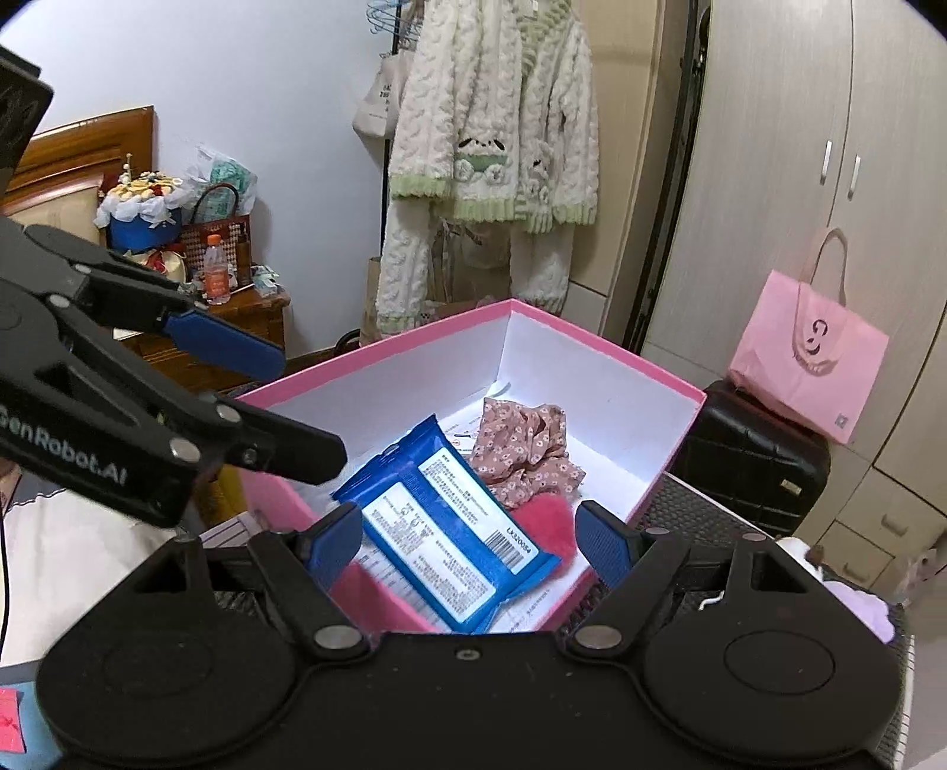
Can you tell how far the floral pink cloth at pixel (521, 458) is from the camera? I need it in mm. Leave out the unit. 311
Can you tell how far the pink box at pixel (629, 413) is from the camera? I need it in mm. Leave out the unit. 371
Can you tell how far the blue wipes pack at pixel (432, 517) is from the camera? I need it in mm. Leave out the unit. 267
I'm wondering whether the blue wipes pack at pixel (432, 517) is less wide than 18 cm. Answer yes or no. yes
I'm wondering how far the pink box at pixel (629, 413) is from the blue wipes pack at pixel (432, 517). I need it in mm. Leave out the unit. 205
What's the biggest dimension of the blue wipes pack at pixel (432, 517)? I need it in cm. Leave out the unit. 12.1
